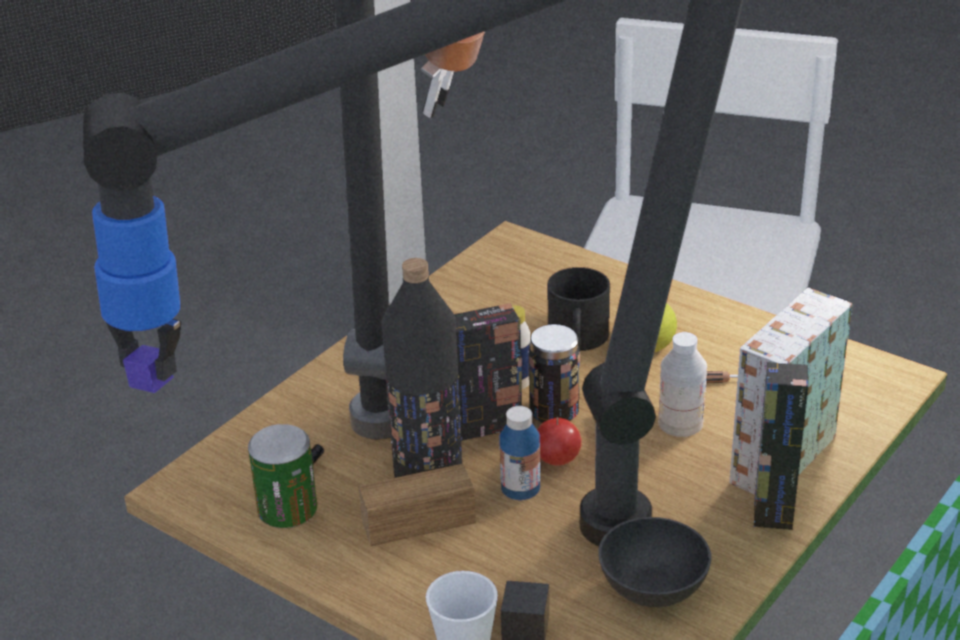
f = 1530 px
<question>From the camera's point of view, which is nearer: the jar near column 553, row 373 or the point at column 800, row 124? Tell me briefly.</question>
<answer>The jar near column 553, row 373, it seems.</answer>
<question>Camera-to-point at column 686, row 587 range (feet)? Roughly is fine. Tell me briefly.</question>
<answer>Around 6 ft.</answer>
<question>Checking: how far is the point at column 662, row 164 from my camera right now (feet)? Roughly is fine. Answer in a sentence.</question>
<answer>It's about 5 ft away.</answer>
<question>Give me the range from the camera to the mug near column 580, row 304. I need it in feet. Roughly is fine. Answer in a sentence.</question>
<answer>The depth is 7 ft.</answer>
